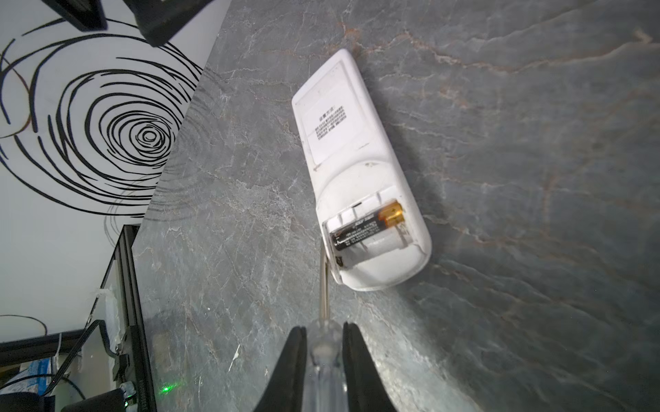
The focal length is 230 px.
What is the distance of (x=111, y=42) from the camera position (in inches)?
13.03

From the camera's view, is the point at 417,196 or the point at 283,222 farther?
the point at 283,222

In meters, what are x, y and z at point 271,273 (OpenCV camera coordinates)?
(-0.042, 0.053, 0.188)

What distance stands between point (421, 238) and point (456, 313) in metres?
0.037

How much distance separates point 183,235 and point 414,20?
1.053ft

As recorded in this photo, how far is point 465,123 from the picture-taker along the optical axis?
11.8cm

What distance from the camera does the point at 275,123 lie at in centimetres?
21.7

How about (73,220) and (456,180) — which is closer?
(456,180)

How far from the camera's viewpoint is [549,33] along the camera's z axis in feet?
0.339

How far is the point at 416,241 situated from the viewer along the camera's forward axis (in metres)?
0.106

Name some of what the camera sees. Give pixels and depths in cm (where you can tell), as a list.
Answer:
- screwdriver [323, 302]
- remote [342, 143]: 14.3 cm

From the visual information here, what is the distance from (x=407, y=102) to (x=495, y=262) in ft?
0.307

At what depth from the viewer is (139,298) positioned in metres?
0.359

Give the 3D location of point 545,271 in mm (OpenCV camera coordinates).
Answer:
(89, 25, 92)

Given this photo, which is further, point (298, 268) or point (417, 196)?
point (298, 268)

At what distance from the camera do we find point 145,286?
13.82 inches

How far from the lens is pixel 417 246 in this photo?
0.347ft

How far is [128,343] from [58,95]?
13.54 inches
